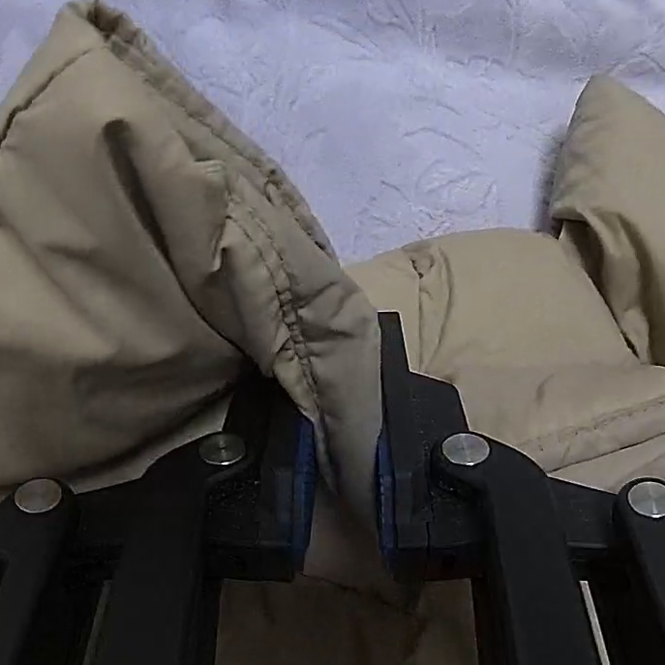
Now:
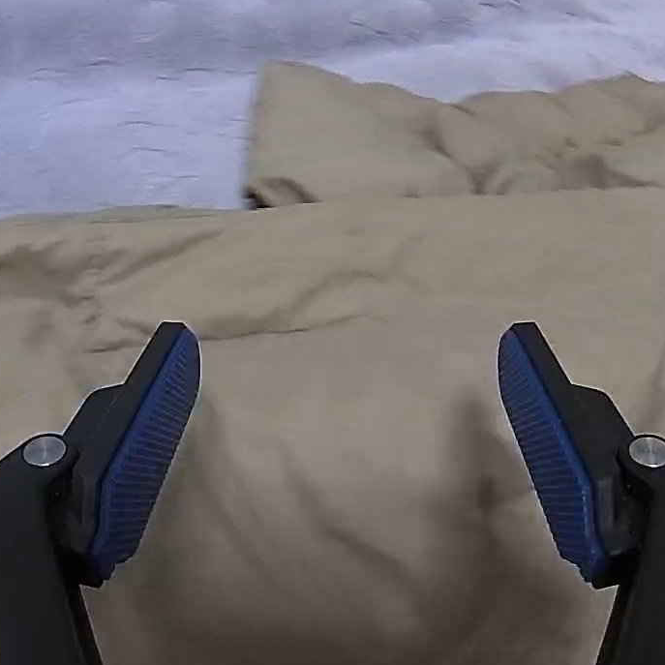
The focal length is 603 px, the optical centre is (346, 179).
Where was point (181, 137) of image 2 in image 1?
[473, 129]
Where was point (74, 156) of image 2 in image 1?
[356, 120]
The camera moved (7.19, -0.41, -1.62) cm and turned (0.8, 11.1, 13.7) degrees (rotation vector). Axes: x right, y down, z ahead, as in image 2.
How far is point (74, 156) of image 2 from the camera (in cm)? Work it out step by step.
Match in image 1: (356, 120)
Lens distortion: too large to triangulate
Depth by eye: about 23.9 cm
